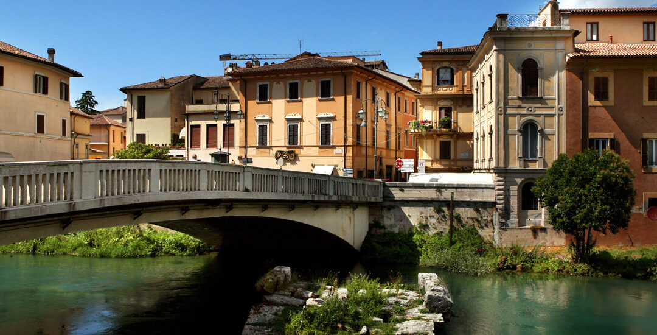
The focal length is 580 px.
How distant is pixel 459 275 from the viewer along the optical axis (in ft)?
94.3

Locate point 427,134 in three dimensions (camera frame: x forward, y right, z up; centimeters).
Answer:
(4359, 749, 250)

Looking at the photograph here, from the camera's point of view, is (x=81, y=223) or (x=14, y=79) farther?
(x=14, y=79)

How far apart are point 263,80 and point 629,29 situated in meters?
25.8

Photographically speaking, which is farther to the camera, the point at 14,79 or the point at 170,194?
the point at 14,79

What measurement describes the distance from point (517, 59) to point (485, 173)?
22.0 ft

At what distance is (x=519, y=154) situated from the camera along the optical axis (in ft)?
105

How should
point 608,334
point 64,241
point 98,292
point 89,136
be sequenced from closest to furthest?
1. point 608,334
2. point 98,292
3. point 64,241
4. point 89,136

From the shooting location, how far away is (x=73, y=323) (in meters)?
18.4

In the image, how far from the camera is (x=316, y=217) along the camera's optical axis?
26.3m

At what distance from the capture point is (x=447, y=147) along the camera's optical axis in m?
44.5

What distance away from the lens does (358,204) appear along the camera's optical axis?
31.5 metres

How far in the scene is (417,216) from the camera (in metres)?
33.7

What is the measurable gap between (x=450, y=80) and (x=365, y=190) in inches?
653

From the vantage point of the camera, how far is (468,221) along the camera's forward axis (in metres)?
32.9

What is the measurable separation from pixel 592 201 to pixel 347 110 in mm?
20568

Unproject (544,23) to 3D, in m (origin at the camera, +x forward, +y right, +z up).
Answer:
(32.84, 12.24, 8.17)

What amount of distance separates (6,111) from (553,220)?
35.1 metres

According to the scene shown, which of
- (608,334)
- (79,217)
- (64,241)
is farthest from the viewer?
(64,241)

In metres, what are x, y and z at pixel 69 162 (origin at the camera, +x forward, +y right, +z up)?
(12.44, -5.58, 0.11)

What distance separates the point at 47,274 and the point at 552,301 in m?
22.3

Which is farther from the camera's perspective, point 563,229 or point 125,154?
point 125,154

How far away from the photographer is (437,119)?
4388 centimetres
